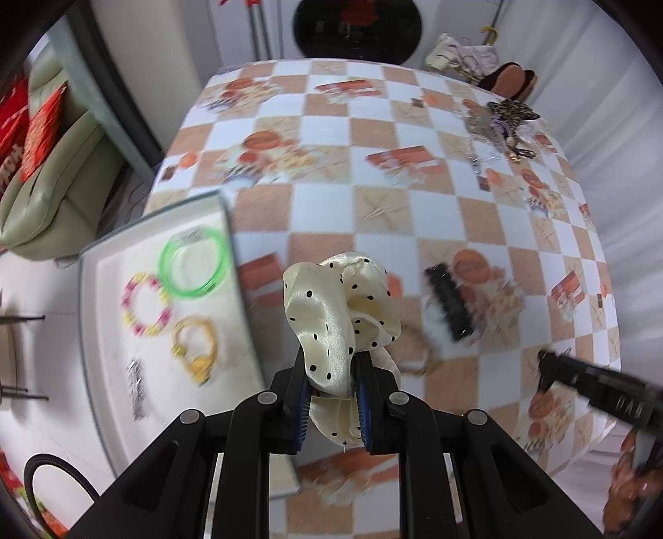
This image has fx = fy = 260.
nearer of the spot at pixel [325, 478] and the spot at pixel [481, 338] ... The spot at pixel [325, 478].
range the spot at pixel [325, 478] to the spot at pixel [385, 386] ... 18.4 centimeters.
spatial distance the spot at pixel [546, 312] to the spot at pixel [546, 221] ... 15.4 centimeters.
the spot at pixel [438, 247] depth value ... 26.6 centimeters.
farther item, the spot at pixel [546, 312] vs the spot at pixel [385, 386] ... The spot at pixel [546, 312].
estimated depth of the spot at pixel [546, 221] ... 29.5 centimeters.
